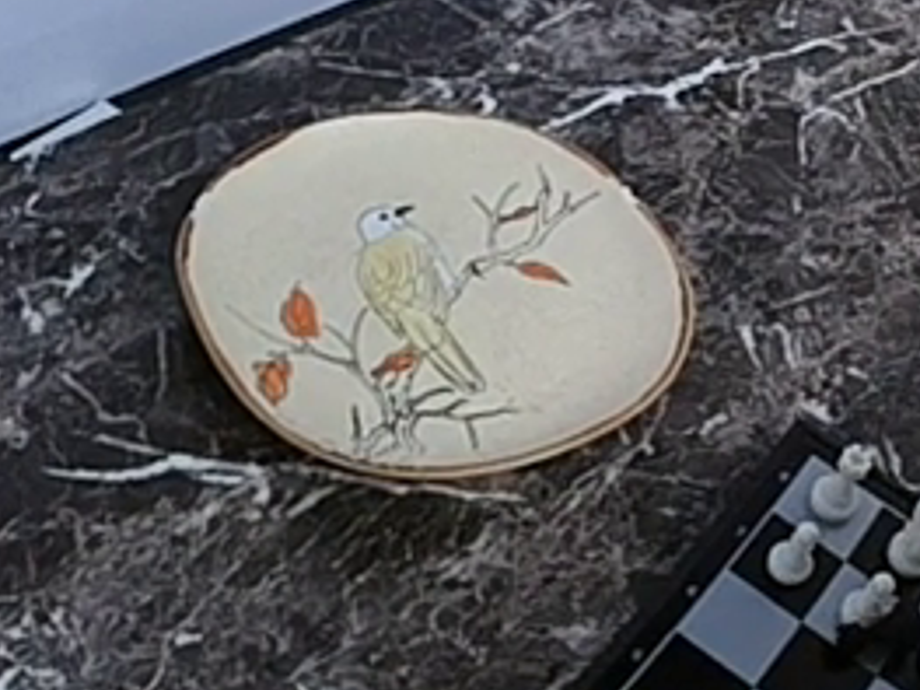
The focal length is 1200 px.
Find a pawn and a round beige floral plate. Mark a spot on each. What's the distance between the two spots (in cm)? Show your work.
Pawn: pixel (792, 555), depth ≈ 37.1 cm
Round beige floral plate: pixel (435, 295), depth ≈ 47.3 cm
Offset across the image ≈ 14.0 cm
Depth offset = 47.3 − 37.1 = 10.2 cm
Total distance = √(offset across the image² + depth offset²) = √(14.0² + 10.2²) = 17.3 cm
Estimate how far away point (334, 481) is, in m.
0.425
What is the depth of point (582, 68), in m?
0.603
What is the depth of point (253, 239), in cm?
48.8
